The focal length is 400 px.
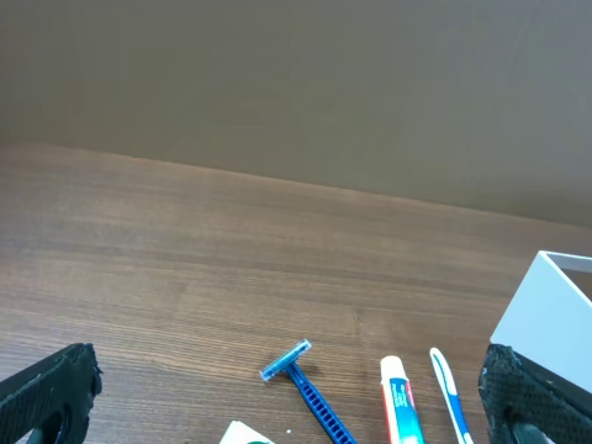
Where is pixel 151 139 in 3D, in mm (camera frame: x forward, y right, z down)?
(603, -220, -124)

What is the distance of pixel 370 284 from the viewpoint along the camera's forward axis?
1.390 feet

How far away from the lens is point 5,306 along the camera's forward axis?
31.5cm

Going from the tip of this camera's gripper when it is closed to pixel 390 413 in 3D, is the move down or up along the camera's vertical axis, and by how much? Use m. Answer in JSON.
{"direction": "down", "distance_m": 0.095}

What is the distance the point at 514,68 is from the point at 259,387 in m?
0.527

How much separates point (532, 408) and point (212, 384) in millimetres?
248

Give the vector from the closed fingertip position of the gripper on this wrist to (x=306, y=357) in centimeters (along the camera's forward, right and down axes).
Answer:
(22.7, 1.0, 7.5)

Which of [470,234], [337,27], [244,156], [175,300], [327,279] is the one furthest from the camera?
[244,156]

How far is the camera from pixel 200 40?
1.747 feet

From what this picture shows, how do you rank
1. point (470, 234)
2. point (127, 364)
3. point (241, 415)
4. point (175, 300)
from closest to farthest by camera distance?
point (241, 415), point (127, 364), point (175, 300), point (470, 234)

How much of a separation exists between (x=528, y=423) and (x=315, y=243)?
39.9cm

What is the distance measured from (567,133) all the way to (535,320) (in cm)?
39.8

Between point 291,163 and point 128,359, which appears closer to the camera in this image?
point 128,359

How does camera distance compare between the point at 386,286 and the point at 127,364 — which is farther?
the point at 386,286

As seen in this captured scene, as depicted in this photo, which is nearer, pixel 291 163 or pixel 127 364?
pixel 127 364

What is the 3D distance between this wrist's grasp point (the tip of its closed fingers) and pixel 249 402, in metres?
0.207

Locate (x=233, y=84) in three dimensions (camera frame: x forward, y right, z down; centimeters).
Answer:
(56.1, -8.8, -19.3)

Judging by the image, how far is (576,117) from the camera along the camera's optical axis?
0.574 m

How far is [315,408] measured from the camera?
276mm

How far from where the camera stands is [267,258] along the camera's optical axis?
436mm

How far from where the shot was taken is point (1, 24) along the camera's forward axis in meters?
0.527

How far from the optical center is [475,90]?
0.558m

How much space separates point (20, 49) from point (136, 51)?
0.162 metres

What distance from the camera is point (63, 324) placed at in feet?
1.014

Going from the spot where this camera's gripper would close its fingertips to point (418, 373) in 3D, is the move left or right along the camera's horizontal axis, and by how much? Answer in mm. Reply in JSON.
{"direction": "right", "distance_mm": 102}

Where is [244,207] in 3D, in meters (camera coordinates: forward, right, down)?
(0.527, -0.067, -0.019)

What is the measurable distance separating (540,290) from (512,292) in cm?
14.9
